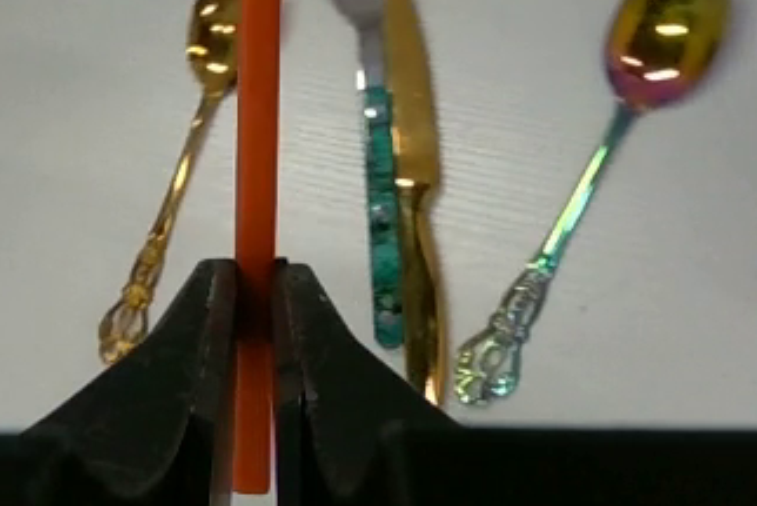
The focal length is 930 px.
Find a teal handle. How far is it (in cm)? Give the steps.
Location: (379, 102)
Endpoints: (376, 85), (389, 346)
Apparent size = √((389 − 376)² + (346 − 85)²) = 261 px
True size ≈ 11.6 cm
Depth = focal length × true size / apparent size = 930 × 11.6 / 261 = 41.3 cm
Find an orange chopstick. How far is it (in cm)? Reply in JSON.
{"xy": [257, 271], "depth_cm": 14.1}
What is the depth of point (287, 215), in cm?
42.6
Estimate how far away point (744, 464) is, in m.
0.033
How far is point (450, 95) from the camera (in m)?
0.413
